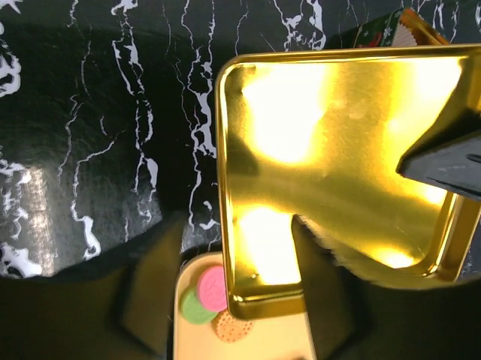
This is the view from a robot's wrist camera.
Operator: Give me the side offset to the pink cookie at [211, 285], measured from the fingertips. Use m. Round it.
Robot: 0.03 m to the left
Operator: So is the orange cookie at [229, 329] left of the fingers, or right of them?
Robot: left
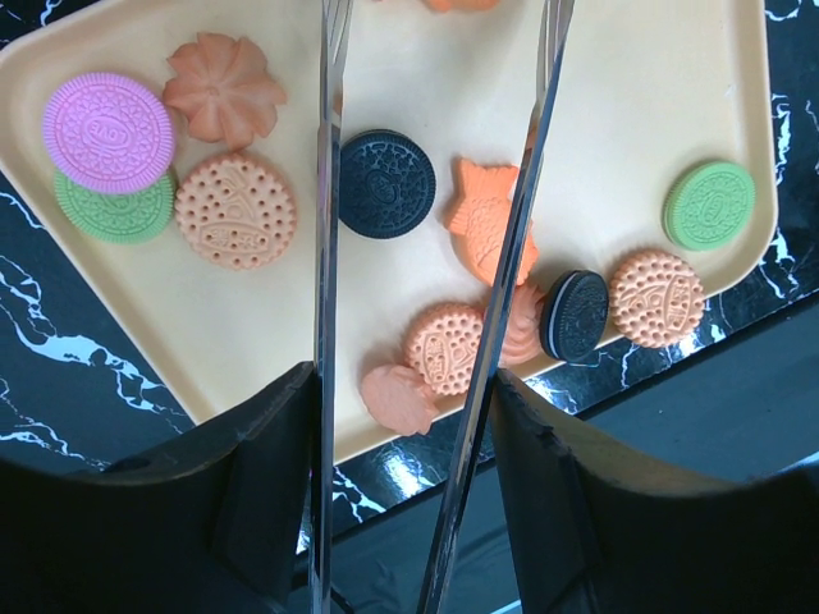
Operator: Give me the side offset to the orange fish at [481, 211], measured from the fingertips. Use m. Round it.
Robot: 0.03 m to the right
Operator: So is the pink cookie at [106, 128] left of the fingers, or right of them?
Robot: left
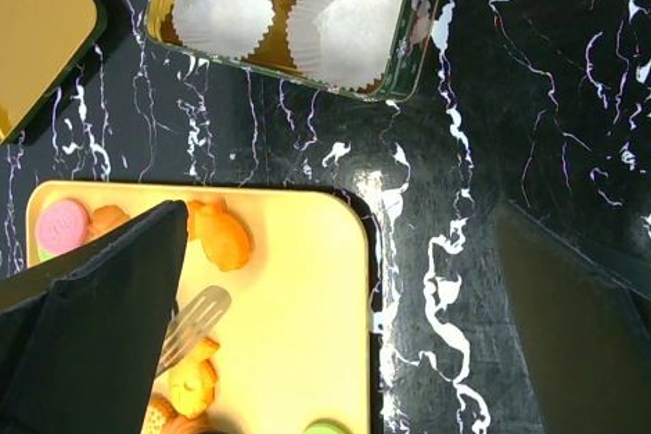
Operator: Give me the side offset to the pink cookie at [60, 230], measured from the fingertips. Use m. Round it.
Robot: 0.23 m to the left
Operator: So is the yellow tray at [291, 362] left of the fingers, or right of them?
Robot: left
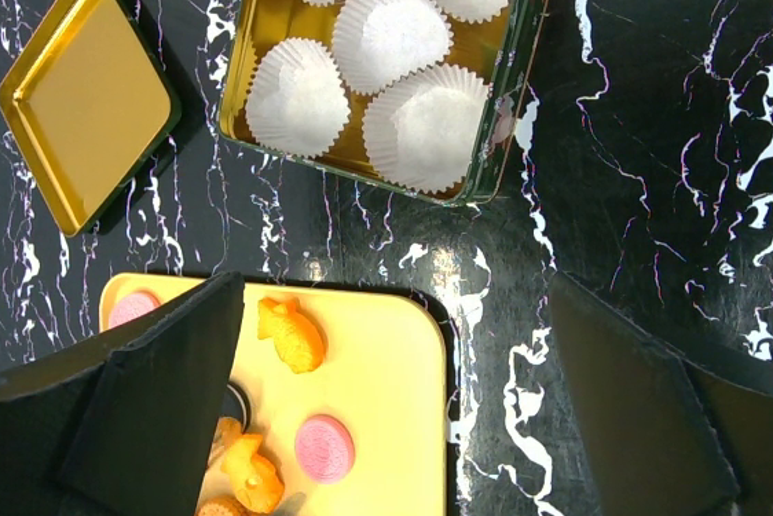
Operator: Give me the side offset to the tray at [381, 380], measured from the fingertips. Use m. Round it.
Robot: 0.01 m to the left
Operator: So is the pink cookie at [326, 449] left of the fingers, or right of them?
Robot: left
